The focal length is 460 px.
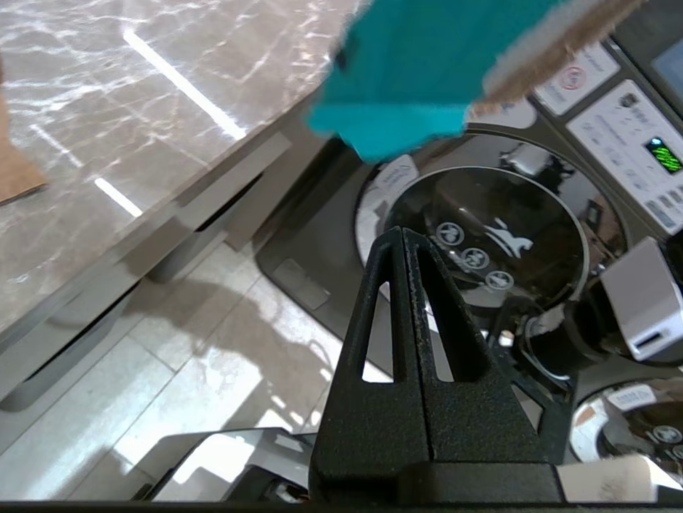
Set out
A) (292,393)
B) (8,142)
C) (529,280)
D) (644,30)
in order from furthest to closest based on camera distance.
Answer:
(292,393) > (529,280) > (644,30) > (8,142)

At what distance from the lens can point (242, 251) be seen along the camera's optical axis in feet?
4.280

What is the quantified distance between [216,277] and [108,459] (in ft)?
1.639

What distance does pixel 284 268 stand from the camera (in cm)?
126.3

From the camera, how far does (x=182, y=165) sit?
355 mm

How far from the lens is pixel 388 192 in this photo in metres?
0.935

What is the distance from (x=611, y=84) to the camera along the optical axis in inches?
22.50

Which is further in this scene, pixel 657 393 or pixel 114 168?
pixel 657 393

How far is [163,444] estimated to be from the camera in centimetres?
103.8

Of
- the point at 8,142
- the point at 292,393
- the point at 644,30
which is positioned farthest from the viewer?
the point at 292,393

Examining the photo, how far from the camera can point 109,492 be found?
0.945 meters

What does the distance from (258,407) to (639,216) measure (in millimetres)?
941

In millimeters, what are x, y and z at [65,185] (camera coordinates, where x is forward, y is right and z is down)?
(303, -176, -45)

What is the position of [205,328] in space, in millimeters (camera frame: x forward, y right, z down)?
(1207, -347, 185)

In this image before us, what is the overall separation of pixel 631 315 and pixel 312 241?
79.8 cm

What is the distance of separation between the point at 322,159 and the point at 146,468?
758 mm

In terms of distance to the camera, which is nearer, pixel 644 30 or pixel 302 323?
pixel 644 30

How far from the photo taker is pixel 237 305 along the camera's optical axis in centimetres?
128.0

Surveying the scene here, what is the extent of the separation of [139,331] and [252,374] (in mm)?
296

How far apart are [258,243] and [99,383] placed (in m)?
0.496

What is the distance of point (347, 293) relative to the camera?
117.1 cm

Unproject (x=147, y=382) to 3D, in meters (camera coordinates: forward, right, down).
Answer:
(1.080, -0.444, 0.290)

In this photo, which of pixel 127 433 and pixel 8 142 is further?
pixel 127 433
